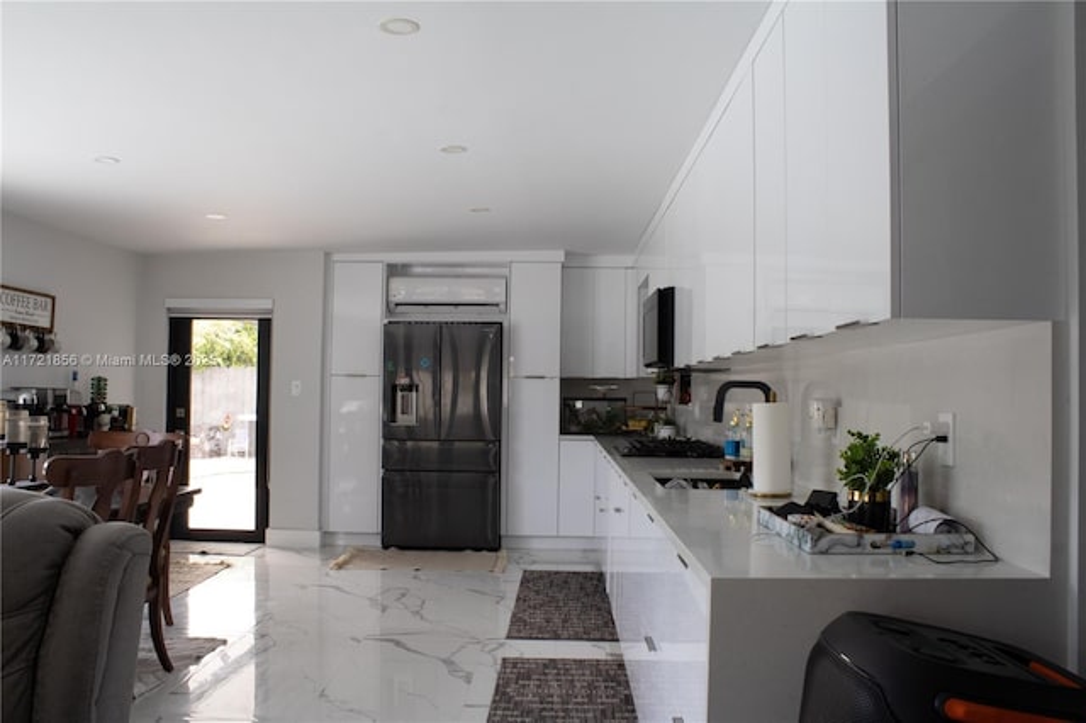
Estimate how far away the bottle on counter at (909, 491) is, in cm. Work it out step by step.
Edge pixels: (907, 451), (907, 530)
Actual size ≈ 20.5 cm
Apparent size = 530 − 451 = 79 px
Focal length ≈ 760 px
Distance = focal length × actual size ÷ apparent size = 760 × 20.5 ÷ 79 = 197.2 cm
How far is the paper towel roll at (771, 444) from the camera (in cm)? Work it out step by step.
Edge pixels: (772, 402), (771, 497)
Actual size ≈ 32.5 cm
Apparent size = √((772 − 771)² + (497 − 402)²) = 95 px
Distance = focal length × actual size ÷ apparent size = 760 × 32.5 ÷ 95 = 260.0 cm
